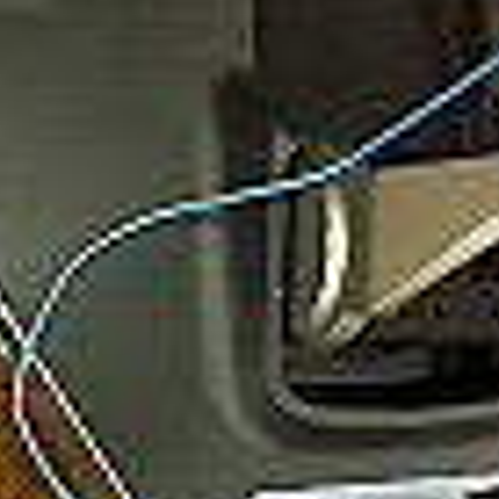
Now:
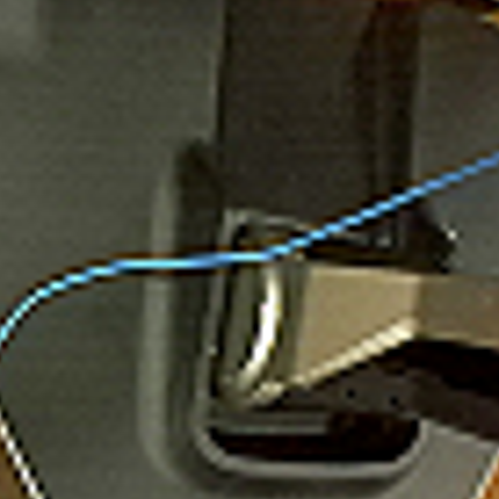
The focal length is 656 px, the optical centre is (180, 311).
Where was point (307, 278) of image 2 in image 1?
[372, 188]
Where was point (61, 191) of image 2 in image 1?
[92, 141]
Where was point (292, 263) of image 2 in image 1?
[354, 177]
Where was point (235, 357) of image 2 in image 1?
[304, 297]
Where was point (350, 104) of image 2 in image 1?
[409, 3]
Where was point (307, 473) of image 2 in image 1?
[406, 419]
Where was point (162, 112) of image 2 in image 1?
[192, 39]
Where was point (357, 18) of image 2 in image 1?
out of view
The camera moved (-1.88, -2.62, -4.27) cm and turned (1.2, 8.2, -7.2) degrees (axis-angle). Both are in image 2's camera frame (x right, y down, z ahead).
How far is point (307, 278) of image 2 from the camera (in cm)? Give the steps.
Match in image 1: (372, 188)
Lens distortion: small
With the camera's turn undone = (372, 188) rotated by (-1.2, -8.2, 7.2) degrees = (286, 224)
Parallax in y = 224 - 278 = -54 px
Pixels from centre = 224 - 311 = -87 px
Depth = (focal length * move down - pixels from centre * move ahead) / parallax = (656 * (-2.62) - (-87) * (-4.27)) / (-54) = (-1718.72 - 371.49) / (-54) = -2090.21 / (-54) = 38.7 cm
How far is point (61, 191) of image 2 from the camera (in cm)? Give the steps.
Match in image 1: (92, 141)
Lens distortion: small
With the camera's turn undone = (92, 141) rotated by (-1.2, -8.2, 7.2) degrees = (17, 135)
Parallax in y = 135 - 191 = -56 px
Pixels from centre = 135 - 311 = -176 px
Depth = (focal length * move down - pixels from centre * move ahead) / parallax = (656 * (-2.62) - (-176) * (-4.27)) / (-56) = (-1718.72 - 751.52) / (-56) = -2470.24 / (-56) = 44.1 cm
